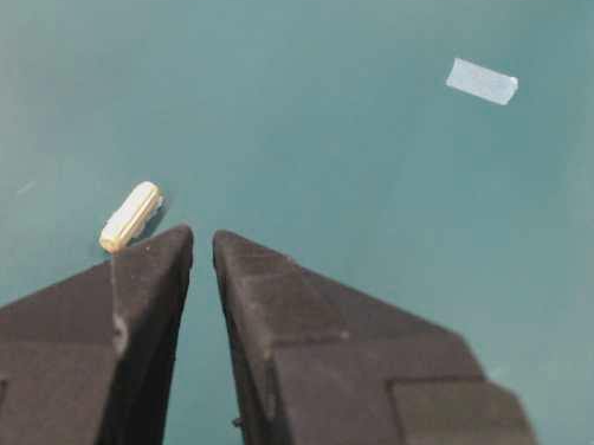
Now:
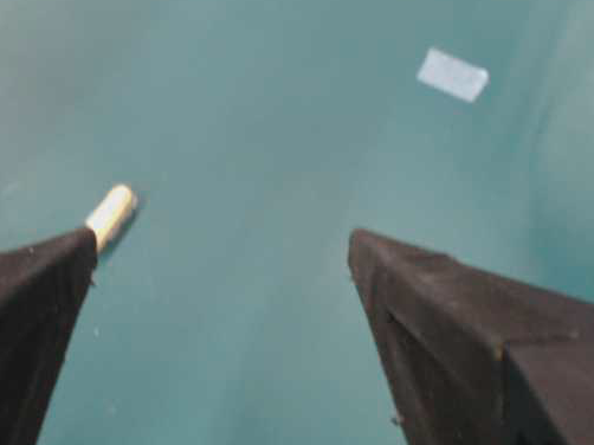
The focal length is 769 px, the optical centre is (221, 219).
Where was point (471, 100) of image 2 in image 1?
[502, 104]
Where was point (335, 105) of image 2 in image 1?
[363, 110]
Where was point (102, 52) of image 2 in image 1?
[120, 63]
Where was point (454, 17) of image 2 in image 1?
[475, 30]
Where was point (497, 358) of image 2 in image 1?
on the gripper
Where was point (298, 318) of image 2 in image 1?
hidden
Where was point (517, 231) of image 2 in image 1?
[571, 227]
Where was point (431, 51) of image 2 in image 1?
[457, 60]
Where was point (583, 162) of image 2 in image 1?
out of view
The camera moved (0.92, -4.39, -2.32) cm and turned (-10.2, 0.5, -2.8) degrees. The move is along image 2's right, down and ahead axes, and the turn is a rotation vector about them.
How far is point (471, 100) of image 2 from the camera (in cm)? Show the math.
Match in image 1: (502, 104)
Lens distortion: small
Without the rotation = (502, 104) rotated by (10.2, -0.5, 2.8) degrees = (515, -26)
Parallax in y = -26 - 100 = -126 px
Pixels from centre = -26 - 219 = -245 px
Depth = (focal length * move down - pixels from centre * move ahead) / parallax = (769 * (-4.39) - (-245) * (-2.32)) / (-126) = (-3375.91 - 568.4) / (-126) = -3944.31 / (-126) = 31.3 cm
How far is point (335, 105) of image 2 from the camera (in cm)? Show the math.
Match in image 1: (363, 110)
Lens distortion: small
Without the rotation = (363, 110) rotated by (10.2, -0.5, 2.8) degrees = (371, -27)
Parallax in y = -27 - 105 = -132 px
Pixels from centre = -27 - 219 = -246 px
Depth = (focal length * move down - pixels from centre * move ahead) / parallax = (769 * (-4.39) - (-246) * (-2.32)) / (-132) = (-3375.91 - 570.72) / (-132) = -3946.63 / (-132) = 29.9 cm
